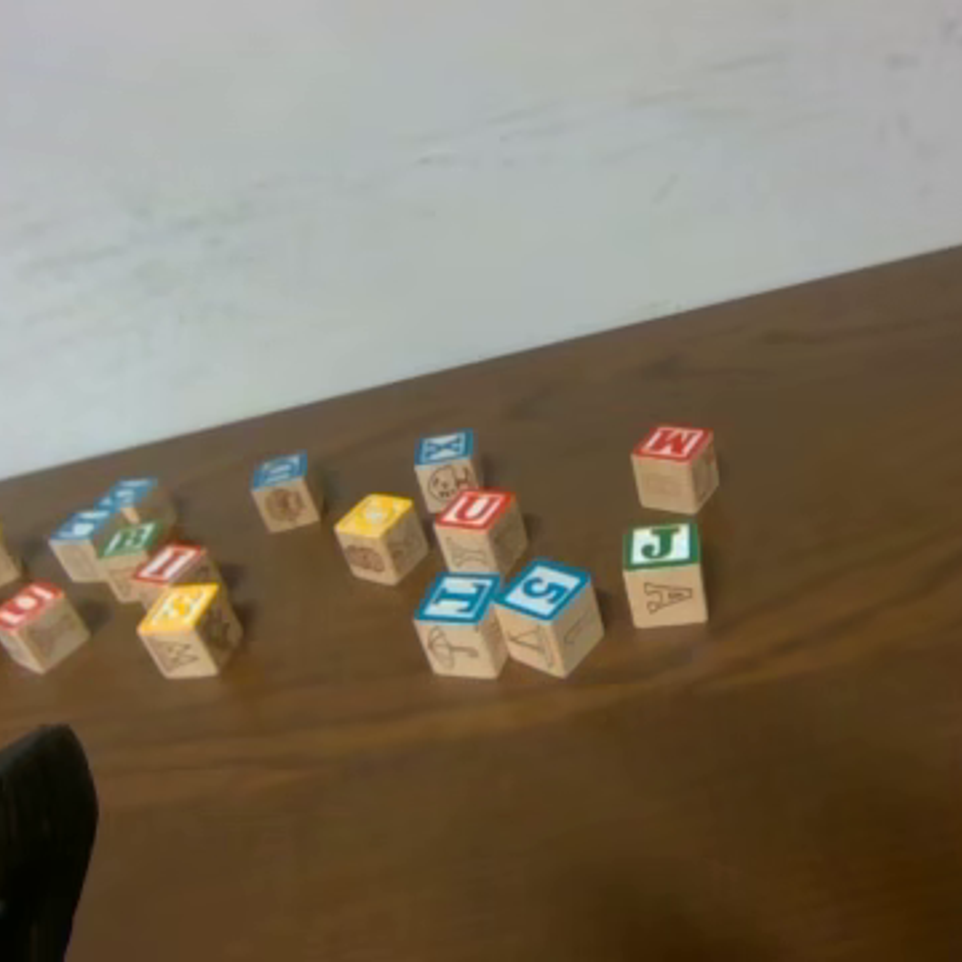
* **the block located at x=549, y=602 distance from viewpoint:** 33 centimeters.
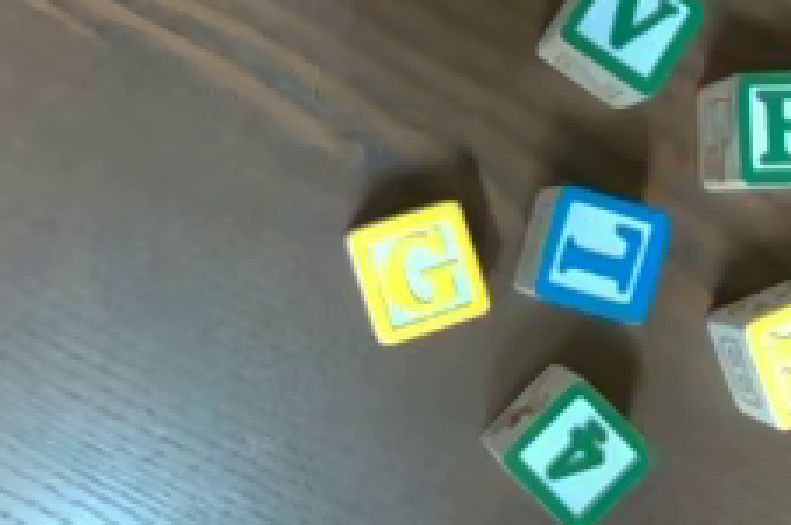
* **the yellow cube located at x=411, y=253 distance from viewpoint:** 29 centimeters.
